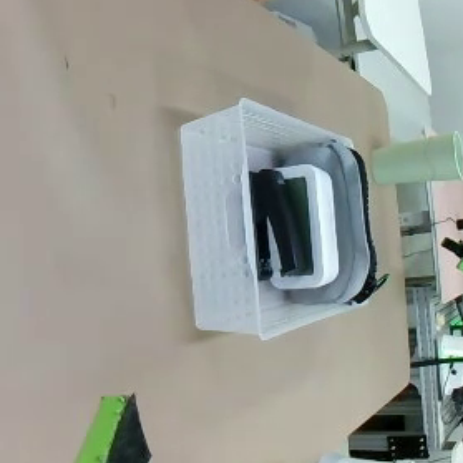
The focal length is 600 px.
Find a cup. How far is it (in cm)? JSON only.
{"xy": [433, 156], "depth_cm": 100.2}
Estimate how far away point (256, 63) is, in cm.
71.7
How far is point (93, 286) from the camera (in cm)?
44.2
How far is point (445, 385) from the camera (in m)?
2.011
